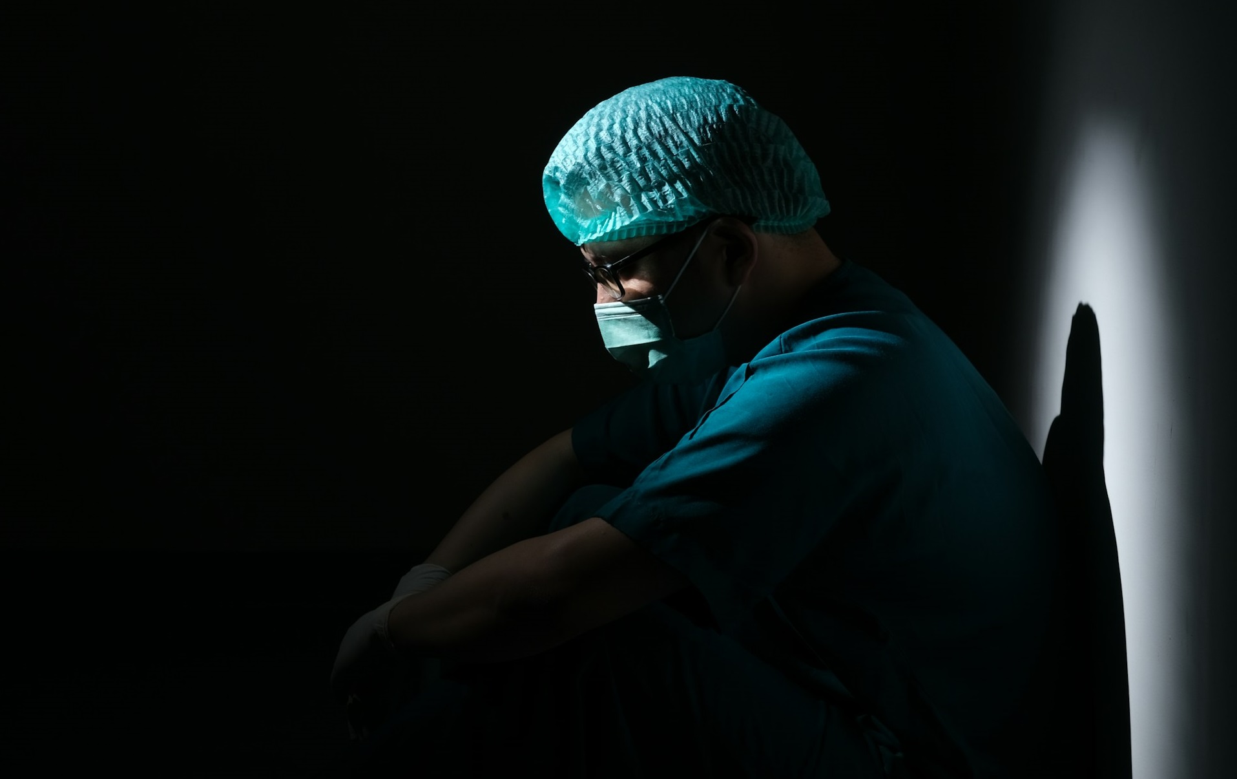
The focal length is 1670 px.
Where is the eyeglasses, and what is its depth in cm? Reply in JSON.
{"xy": [612, 267], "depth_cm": 148.3}
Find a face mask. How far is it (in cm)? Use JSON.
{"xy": [658, 337], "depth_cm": 150.5}
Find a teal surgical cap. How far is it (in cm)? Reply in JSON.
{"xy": [678, 163], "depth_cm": 143.7}
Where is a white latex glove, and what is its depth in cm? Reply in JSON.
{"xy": [369, 670], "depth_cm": 154.5}
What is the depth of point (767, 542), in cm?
127.4
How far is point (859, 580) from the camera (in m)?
1.336
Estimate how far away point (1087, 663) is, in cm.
143.0
